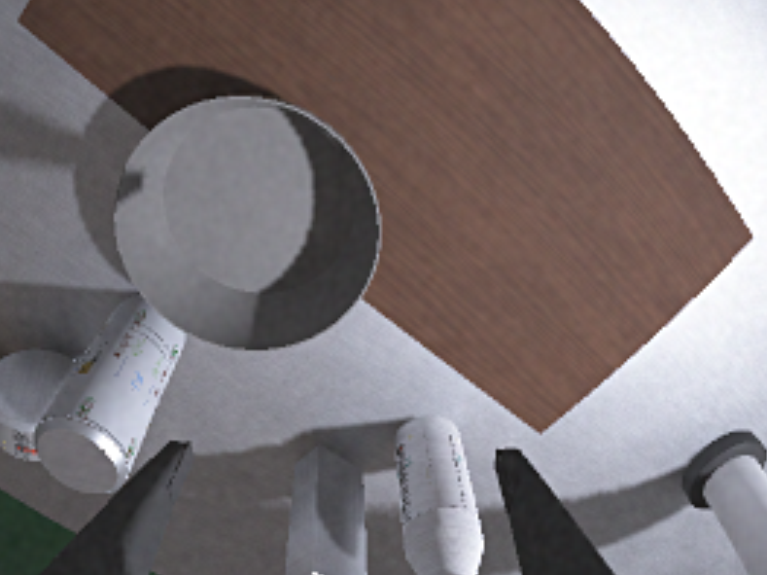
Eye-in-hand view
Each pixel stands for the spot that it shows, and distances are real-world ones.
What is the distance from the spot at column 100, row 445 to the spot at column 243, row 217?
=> 156mm.
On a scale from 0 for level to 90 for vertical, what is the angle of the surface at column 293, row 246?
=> 0°.
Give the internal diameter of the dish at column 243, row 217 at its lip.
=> 140mm.
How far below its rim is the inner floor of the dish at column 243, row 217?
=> 48mm.
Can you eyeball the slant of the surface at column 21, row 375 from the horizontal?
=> 90°.
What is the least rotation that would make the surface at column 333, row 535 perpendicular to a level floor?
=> 0°.
